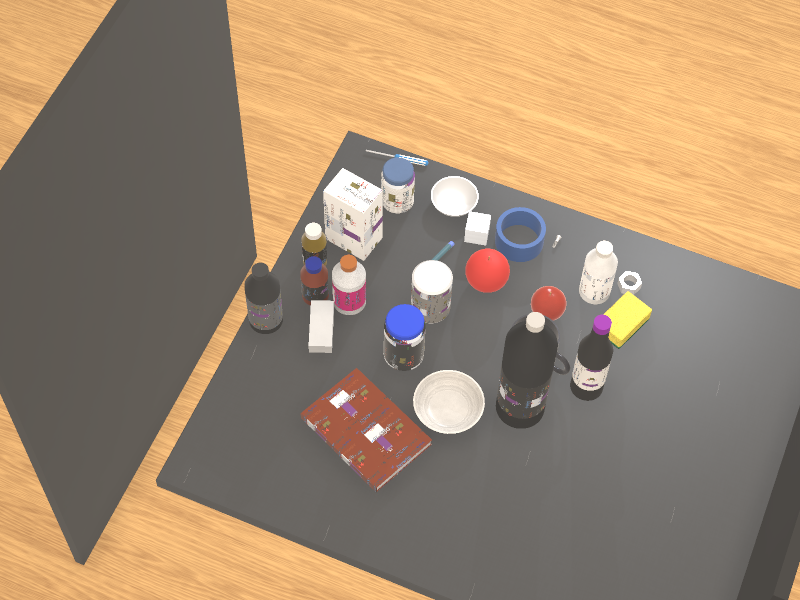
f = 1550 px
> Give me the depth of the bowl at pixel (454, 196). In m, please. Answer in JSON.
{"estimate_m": 3.01}
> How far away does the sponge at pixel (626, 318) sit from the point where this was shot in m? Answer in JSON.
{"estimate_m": 2.84}
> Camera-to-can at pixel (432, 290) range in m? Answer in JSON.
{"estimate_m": 2.78}
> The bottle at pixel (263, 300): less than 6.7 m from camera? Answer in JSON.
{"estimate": true}
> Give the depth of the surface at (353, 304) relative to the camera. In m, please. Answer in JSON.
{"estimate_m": 2.84}
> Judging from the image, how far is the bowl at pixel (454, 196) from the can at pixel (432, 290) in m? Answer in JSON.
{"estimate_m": 0.30}
